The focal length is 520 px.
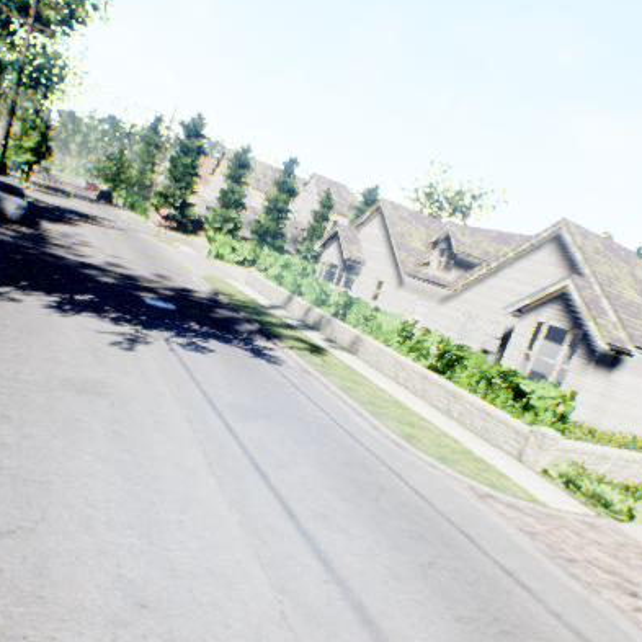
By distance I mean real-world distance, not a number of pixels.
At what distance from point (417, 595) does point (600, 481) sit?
711 centimetres

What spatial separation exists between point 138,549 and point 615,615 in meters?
5.91

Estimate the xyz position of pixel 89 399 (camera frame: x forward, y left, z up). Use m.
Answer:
(7.59, 3.46, -1.18)

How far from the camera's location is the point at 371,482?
318 inches

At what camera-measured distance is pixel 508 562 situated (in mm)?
6994

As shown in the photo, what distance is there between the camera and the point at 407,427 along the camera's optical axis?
11526mm

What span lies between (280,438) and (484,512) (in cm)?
351

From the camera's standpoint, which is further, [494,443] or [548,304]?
[548,304]

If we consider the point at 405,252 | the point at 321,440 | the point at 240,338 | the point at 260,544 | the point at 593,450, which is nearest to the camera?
the point at 260,544

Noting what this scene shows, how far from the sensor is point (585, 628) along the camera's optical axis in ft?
19.8

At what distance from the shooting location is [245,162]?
56509 mm

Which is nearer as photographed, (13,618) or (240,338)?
(13,618)

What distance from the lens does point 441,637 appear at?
16.3ft

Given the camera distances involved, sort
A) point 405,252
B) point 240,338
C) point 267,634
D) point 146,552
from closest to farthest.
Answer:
point 267,634
point 146,552
point 240,338
point 405,252

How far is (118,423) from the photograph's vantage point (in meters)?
7.12

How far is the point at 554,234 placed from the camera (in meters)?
24.9

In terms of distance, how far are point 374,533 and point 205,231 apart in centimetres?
5864

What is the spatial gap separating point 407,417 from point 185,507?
7.58m

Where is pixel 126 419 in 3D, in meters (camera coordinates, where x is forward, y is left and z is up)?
(7.36, 2.81, -1.43)

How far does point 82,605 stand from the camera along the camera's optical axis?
386cm

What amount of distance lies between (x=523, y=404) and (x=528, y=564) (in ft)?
21.0

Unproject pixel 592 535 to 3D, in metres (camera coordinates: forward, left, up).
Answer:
(8.96, -4.60, -3.66)

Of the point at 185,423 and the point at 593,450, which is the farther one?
the point at 593,450
